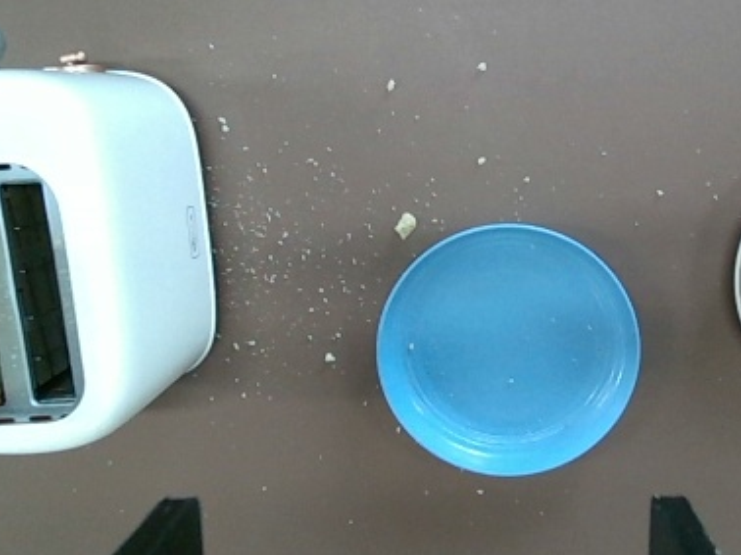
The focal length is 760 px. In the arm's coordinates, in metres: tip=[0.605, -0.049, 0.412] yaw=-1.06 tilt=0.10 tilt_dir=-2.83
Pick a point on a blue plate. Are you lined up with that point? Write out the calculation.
Blue plate: pixel (506, 326)
Going straight down, the gripper lands at: (474, 204)
Offset right in the image: about 0.023 m
Offset up in the image: about -0.093 m
Image right, in the arm's axes = (cos(yaw), sin(yaw)) = (cos(-1.06), sin(-1.06)) = (0.489, -0.872)
Image up, in the arm's axes = (-sin(yaw), cos(yaw)) = (0.872, 0.489)
Move = offset right * image right + offset up * image up = 0.023 * (0.489, -0.872) + (-0.093) * (0.872, 0.489) = (-0.070, -0.066) m
Target = tip + move = (0.605, -0.049) + (-0.070, -0.066) = (0.535, -0.115) m
Length of the move = sqrt((-0.070)^2 + (-0.066)^2) = 0.096 m
Lined up (within 0.02 m)? 0.096 >= 0.02, so no
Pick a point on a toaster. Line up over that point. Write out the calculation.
Toaster: pixel (71, 159)
Going straight down, the gripper lands at: (474, 204)
Offset right in the image: about -0.215 m
Offset up in the image: about 0.055 m
Image right, in the arm's axes = (cos(yaw), sin(yaw)) = (cos(-1.06), sin(-1.06)) = (0.489, -0.872)
Image up, in the arm's axes = (-sin(yaw), cos(yaw)) = (0.872, 0.489)
Move = offset right * image right + offset up * image up = -0.215 * (0.489, -0.872) + 0.055 * (0.872, 0.489) = (-0.057, 0.214) m
Target = tip + move = (0.605, -0.049) + (-0.057, 0.214) = (0.548, 0.165) m
Length of the move = sqrt((-0.057)^2 + 0.214^2) = 0.221 m
Lined up before the move (within 0.02 m)? 0.221 >= 0.02, so no
